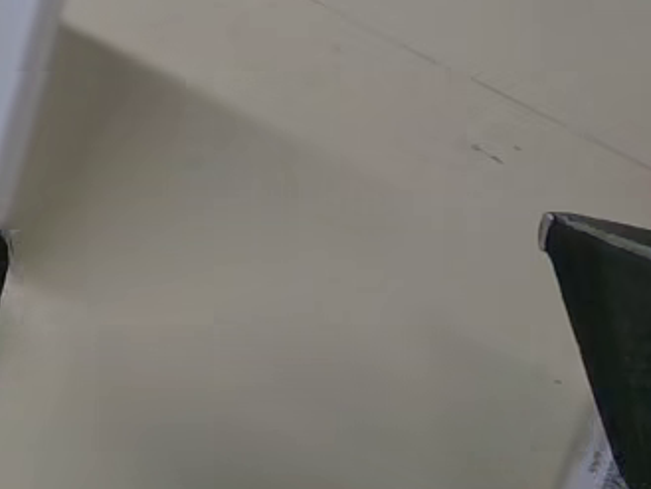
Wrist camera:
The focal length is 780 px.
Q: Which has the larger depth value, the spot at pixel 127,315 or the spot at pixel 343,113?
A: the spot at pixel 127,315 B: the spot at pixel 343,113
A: B
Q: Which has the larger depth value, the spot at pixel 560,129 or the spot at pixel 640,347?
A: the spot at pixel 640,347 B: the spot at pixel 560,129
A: B
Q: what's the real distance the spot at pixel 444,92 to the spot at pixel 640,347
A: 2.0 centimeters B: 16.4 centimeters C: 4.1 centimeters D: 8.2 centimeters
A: B
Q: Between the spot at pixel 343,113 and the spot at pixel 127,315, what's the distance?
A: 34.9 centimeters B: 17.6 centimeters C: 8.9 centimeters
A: C
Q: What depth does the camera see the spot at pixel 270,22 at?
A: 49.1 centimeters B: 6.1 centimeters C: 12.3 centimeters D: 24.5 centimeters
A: D
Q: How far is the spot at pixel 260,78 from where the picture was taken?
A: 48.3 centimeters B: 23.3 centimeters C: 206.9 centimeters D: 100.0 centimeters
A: B
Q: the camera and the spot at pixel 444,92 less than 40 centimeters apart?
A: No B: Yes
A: B
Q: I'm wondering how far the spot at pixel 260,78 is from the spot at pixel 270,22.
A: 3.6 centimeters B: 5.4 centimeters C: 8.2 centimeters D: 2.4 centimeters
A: D
